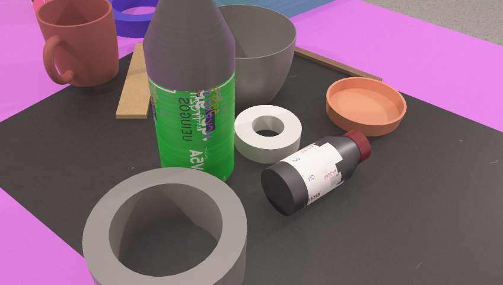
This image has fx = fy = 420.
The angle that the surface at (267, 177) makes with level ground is 90 deg.
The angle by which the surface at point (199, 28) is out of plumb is 26 deg.
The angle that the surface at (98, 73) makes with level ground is 82 deg.
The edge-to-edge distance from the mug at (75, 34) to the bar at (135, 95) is 0.5 in.
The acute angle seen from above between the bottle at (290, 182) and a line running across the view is 37 deg.
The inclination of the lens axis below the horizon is 43 deg.
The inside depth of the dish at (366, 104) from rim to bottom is 0.5 in.
